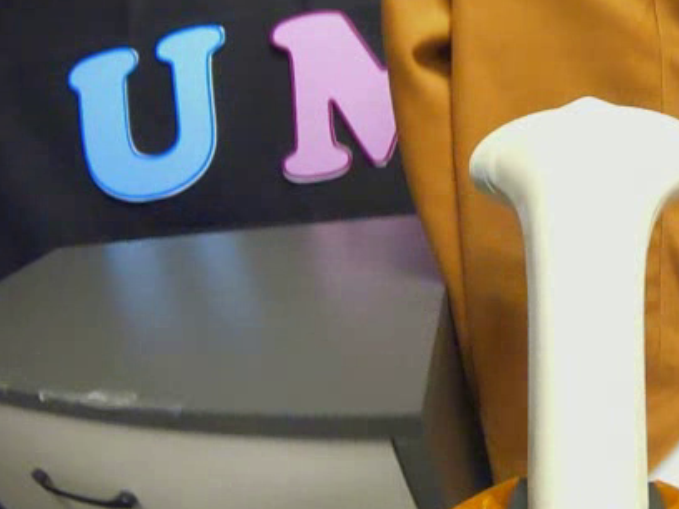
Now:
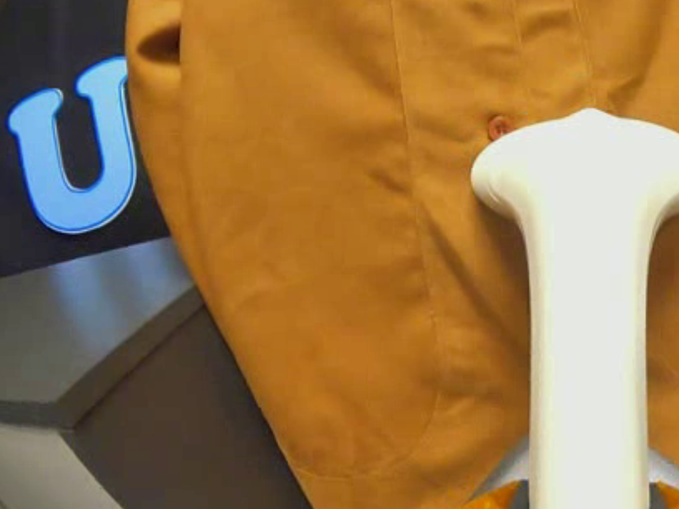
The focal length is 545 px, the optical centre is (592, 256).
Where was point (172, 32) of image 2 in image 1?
[442, 43]
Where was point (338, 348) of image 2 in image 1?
hidden
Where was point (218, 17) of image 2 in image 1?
[494, 40]
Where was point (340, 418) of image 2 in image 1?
hidden
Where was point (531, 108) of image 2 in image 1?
out of view
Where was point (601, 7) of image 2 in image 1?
out of view
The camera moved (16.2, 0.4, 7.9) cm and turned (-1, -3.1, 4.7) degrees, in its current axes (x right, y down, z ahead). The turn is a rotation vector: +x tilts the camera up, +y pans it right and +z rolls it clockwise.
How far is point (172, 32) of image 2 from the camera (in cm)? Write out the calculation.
Same point in image 1: (442, 43)
Lens distortion: too large to triangulate
Depth by eye ≈ 23.5 cm
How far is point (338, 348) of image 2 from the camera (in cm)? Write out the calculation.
Same point in image 1: hidden, so can't triangulate
Depth by eye ≈ 27.7 cm
